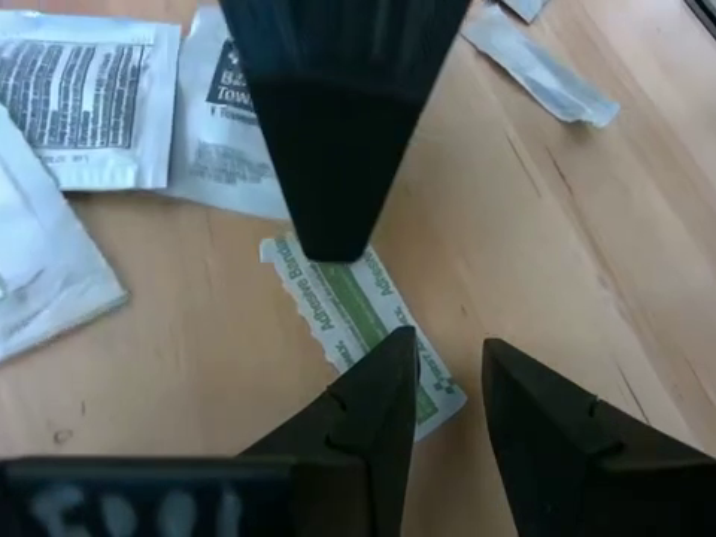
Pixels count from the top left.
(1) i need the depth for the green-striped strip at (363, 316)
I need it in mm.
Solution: 108
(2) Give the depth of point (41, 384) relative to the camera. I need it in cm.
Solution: 9.0
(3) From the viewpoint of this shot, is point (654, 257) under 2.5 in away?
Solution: No
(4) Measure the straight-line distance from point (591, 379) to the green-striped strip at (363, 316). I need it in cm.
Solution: 5.9
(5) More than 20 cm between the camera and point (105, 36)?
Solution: No
